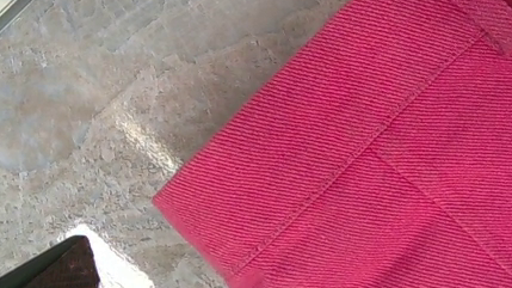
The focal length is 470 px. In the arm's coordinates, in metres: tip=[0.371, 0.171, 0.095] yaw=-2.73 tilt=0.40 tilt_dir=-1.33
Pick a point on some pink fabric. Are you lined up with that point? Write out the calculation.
Pink fabric: at (492, 97)
Going straight down, the gripper lands at: (297, 177)
Offset right in the picture ≈ 0.070 m
Offset up in the picture ≈ 0.027 m
Picture right, in the arm's axes = (cos(yaw), sin(yaw)) = (cos(-2.73), sin(-2.73)) = (-0.916, -0.400)
Picture up, in the arm's axes = (-sin(yaw), cos(yaw)) = (0.400, -0.916)
Move = offset right × picture right + offset up × picture up = 0.070 × (-0.916, -0.400) + 0.027 × (0.400, -0.916) = (-0.053, -0.053) m
Target = tip + move = (0.371, 0.171) + (-0.053, -0.053) = (0.318, 0.118) m
Distance to move = √((-0.053)² + (-0.053)²) = 0.075 m
Lined up (within 0.02 m)? 0.075 ≥ 0.02, so no
